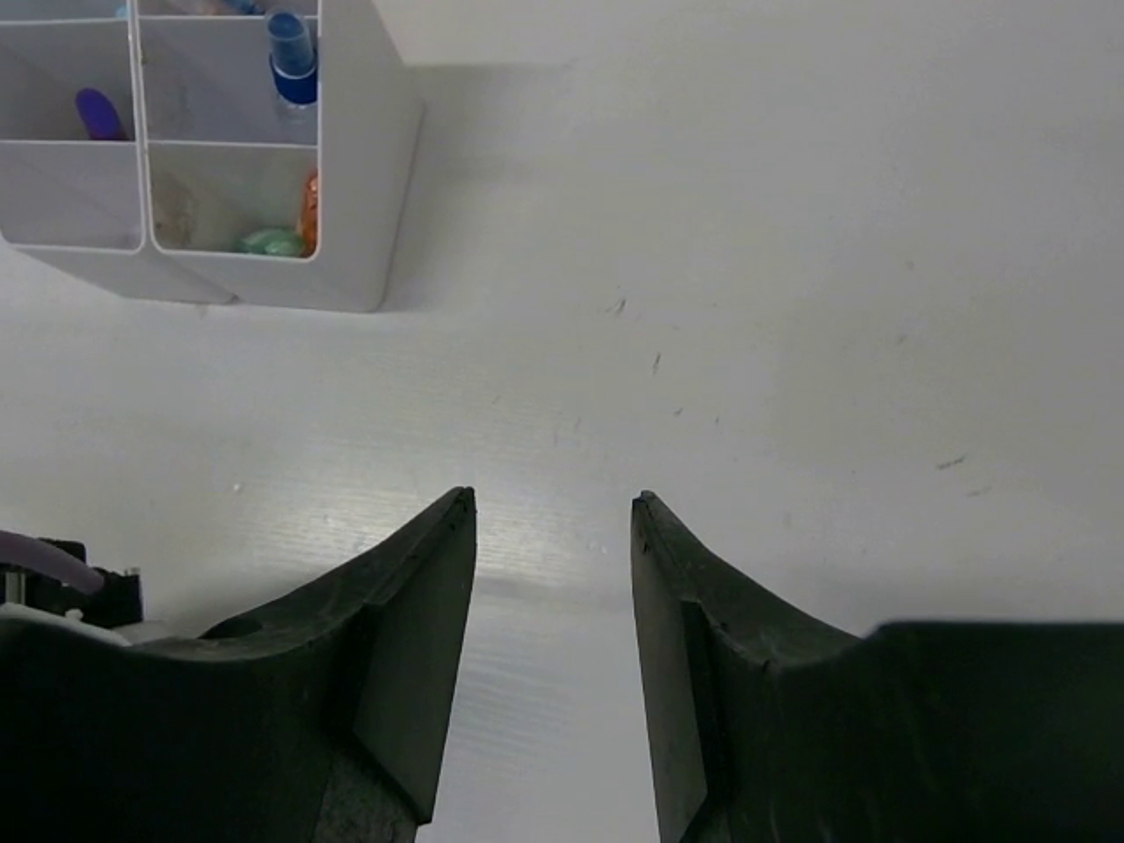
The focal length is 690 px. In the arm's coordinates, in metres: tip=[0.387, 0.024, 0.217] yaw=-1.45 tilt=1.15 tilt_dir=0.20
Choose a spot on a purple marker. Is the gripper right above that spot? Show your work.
Purple marker: pixel (99, 115)
Going straight down, the gripper lands at: (637, 563)
Error right in the picture ≈ -0.249 m
Error up in the picture ≈ 0.207 m
Picture right, in the arm's axes = (cos(yaw), sin(yaw)) = (cos(-1.45), sin(-1.45)) = (0.121, -0.993)
Picture up, in the arm's axes = (-sin(yaw), cos(yaw)) = (0.993, 0.121)
Move = error right × picture right + error up × picture up = -0.249 × (0.121, -0.993) + 0.207 × (0.993, 0.121) = (0.175, 0.272) m
Goal = tip + move = (0.387, 0.024) + (0.175, 0.272) = (0.562, 0.296) m
Length of the move = √(0.175² + 0.272²) = 0.323 m
Lined up (within 0.02 m)? 0.323 ≥ 0.02, so no
